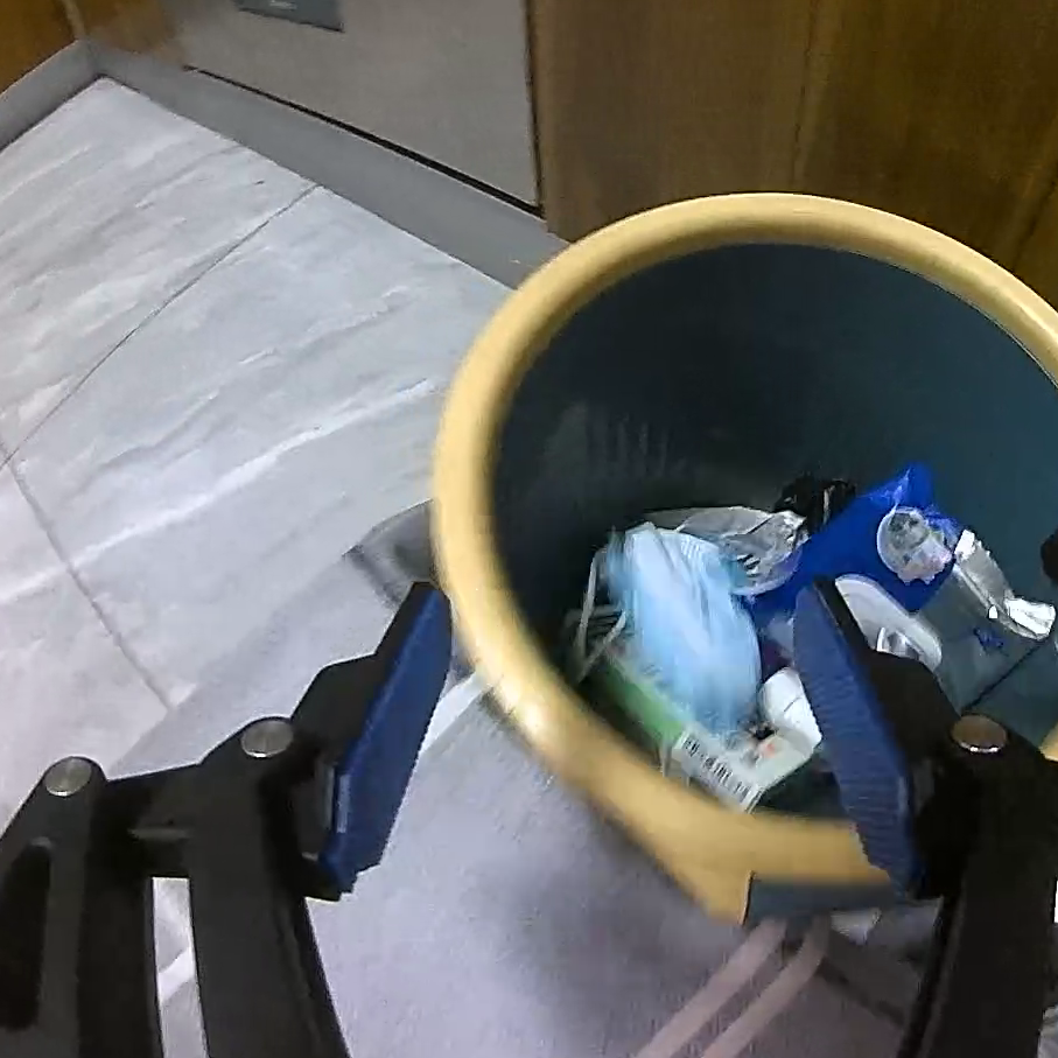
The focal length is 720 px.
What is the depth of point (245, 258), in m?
0.654
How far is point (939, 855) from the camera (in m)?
0.061
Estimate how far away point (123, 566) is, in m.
0.462
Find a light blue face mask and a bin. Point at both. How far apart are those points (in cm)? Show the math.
Light blue face mask: at (673, 586), depth: about 28.8 cm
Bin: at (719, 349), depth: about 34.1 cm
Gap across the image: about 10.5 cm
Depth gap = 34.1 - 28.8 = 5.3 cm
Distance = sqrt(gap across the image^2 + depth gap^2) = sqrt(10.5^2 + 5.3^2) = 11.8 cm
